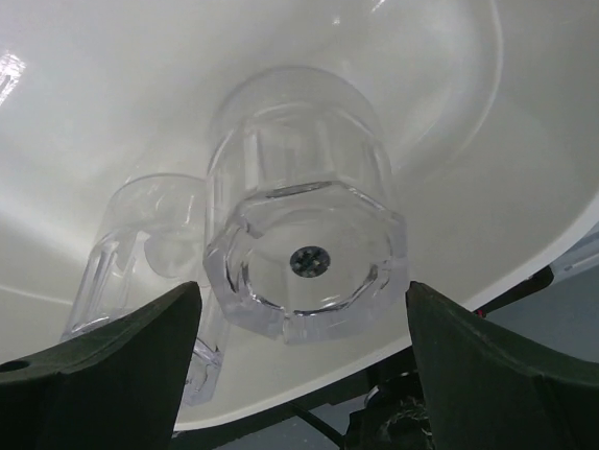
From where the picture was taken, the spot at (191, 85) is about 0.183 meters away.
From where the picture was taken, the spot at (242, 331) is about 0.233 meters away.
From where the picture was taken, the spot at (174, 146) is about 0.201 meters away.
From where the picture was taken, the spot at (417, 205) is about 0.206 meters away.
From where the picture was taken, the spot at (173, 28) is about 0.168 meters away.
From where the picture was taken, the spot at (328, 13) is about 0.165 meters away.
